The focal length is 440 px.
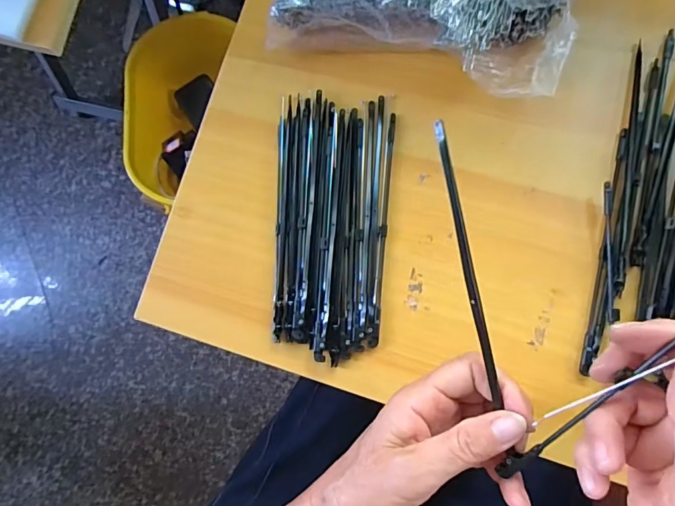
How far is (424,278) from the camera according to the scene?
0.320 meters

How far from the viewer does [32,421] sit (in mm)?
883

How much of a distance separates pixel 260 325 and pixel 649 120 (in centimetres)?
31.7

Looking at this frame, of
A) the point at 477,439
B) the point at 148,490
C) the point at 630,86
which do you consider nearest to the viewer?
the point at 477,439

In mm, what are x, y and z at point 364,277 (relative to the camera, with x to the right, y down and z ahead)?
(20, 19, 322)

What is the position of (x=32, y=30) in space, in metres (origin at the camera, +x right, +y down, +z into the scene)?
(-0.261, -0.190, 0.404)

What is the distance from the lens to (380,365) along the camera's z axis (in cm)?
31.1

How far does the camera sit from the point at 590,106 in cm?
32.4

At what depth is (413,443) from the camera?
0.737ft

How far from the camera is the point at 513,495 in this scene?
0.721ft

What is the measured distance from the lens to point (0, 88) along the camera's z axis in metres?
1.014

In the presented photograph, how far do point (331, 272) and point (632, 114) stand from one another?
0.798ft

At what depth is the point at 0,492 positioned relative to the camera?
2.805ft

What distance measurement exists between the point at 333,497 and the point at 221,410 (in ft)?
2.224

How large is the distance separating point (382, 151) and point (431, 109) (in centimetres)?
5.0

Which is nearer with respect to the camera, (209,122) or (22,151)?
(209,122)

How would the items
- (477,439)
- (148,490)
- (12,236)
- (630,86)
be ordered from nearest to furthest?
(477,439) < (630,86) < (148,490) < (12,236)

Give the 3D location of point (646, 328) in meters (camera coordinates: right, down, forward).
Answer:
(0.132, 0.032, 0.180)

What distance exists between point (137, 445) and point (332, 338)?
2.390 feet

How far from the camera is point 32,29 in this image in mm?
404

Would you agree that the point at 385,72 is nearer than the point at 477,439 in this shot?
No

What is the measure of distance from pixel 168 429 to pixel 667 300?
2.775 ft

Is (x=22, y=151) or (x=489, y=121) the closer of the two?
(x=489, y=121)
